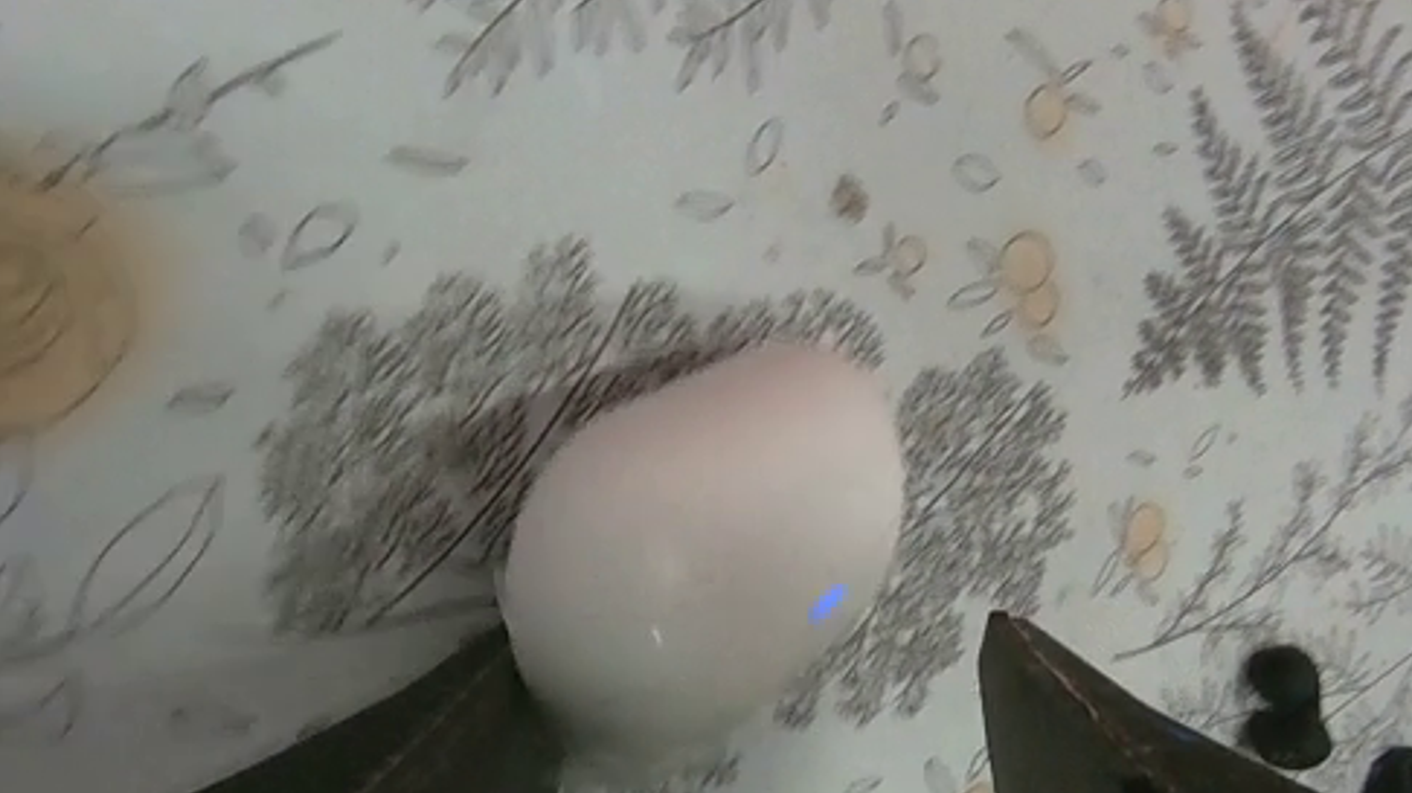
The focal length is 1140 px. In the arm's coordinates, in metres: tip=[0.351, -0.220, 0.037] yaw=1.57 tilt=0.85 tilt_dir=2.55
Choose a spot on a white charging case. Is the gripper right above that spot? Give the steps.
White charging case: pixel (701, 541)
Spot straight below the gripper: (774, 639)
Offset right in the picture ≈ -0.017 m
Offset up in the picture ≈ 0.018 m
Picture right, in the arm's axes = (cos(yaw), sin(yaw)) = (cos(1.57), sin(1.57)) = (0.001, 1.000)
Picture up, in the arm's axes = (-sin(yaw), cos(yaw)) = (-1.000, 0.001)
Move = offset right × picture right + offset up × picture up = -0.017 × (0.001, 1.000) + 0.018 × (-1.000, 0.001) = (-0.018, -0.017) m
Target = tip + move = (0.351, -0.220) + (-0.018, -0.017) = (0.333, -0.237) m
Length of the move = √((-0.018)² + (-0.017)²) = 0.025 m
Lined up (within 0.02 m)? 0.025 ≥ 0.02, so no
